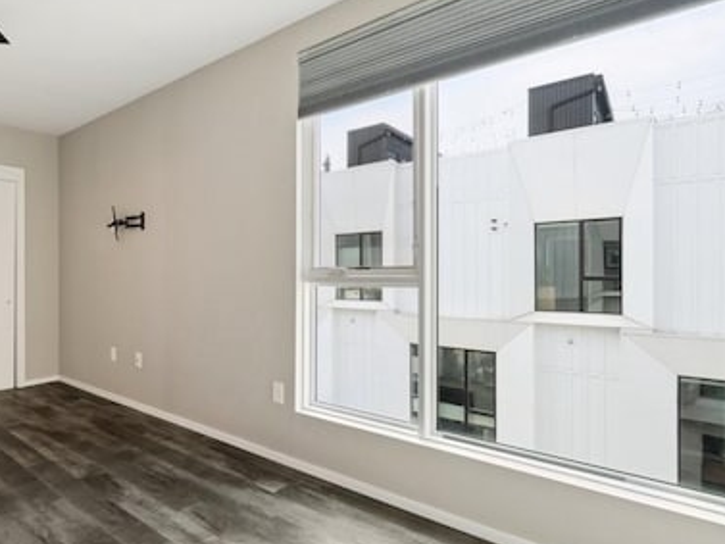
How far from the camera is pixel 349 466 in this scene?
263cm

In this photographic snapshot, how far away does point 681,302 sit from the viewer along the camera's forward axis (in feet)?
6.70

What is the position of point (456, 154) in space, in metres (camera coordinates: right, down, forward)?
(0.42, -0.56, 2.44)

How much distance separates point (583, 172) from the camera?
2.19 meters

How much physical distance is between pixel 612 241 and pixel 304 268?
58.1 inches

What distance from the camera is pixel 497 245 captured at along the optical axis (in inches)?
92.7

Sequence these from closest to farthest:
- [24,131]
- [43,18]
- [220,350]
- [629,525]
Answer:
[629,525]
[43,18]
[220,350]
[24,131]

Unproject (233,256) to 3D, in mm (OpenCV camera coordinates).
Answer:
(-857, -101, 3080)

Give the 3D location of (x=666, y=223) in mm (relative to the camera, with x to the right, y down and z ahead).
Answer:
(1072, -180, 2051)

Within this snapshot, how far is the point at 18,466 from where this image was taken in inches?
99.5

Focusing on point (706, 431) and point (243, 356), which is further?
point (243, 356)

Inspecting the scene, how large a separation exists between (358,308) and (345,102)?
1.12 metres

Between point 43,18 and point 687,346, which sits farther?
point 43,18

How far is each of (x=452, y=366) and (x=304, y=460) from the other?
102 centimetres

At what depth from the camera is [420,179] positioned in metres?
2.48

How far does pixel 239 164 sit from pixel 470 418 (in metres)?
1.97

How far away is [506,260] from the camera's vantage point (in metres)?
2.34

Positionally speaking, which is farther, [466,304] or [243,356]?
[243,356]

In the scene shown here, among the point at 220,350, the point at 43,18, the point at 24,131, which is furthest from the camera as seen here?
the point at 24,131

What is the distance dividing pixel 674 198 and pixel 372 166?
1.29m

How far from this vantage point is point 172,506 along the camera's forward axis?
7.41 feet

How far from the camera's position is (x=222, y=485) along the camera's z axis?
8.28 feet

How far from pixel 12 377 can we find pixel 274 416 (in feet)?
10.1
